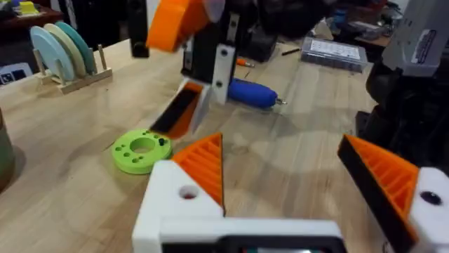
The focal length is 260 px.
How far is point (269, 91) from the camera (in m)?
0.526
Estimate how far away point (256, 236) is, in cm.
9.8
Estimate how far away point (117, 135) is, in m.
0.434
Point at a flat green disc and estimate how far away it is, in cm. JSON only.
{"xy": [141, 150], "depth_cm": 40.8}
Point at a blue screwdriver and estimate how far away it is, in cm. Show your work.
Location: (249, 93)
Opposite edges: (254, 106), (260, 84)
Size in the image = sqrt((260 - 254)^2 + (106 - 84)^2) = 23 px
Actual size ≈ 4.7 cm
Distance = focal length * actual size / size in the image = 260 * 4.7 / 23 = 53.1 cm
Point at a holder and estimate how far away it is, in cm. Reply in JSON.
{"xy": [85, 80], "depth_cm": 55.3}
